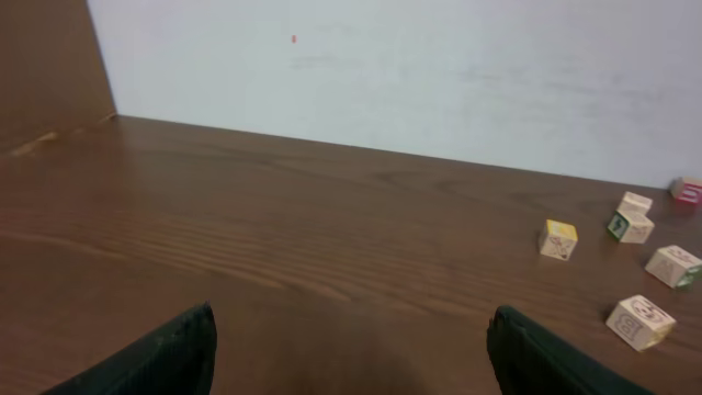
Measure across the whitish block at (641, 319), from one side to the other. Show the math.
Real span ~ 3.8 cm
Opposite edges: (626, 340), (653, 305)
Span in pixels = sqrt((653 - 626)**2 + (340 - 305)**2) = 44 px
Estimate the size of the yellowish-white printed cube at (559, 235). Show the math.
Real span ~ 3.9 cm
Opposite edges: (554, 257), (562, 223)
Span in pixels = sqrt((562 - 554)**2 + (257 - 223)**2) = 35 px
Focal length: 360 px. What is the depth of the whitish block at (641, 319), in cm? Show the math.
Distance from the camera = focal length * real span / span in pixels = 360 * 3.8 / 44 = 31.1 cm
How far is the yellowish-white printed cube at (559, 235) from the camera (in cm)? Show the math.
Distance from the camera = focal length * real span / span in pixels = 360 * 3.9 / 35 = 40.1 cm
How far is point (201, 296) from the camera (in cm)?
31.5
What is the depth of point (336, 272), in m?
0.353
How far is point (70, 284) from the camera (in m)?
0.317
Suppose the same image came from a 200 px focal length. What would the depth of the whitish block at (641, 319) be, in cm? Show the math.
Distance from the camera = focal length * real span / span in pixels = 200 * 3.8 / 44 = 17.3 cm
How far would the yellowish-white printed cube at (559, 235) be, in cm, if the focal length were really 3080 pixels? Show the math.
Distance from the camera = focal length * real span / span in pixels = 3080 * 3.9 / 35 = 343.2 cm
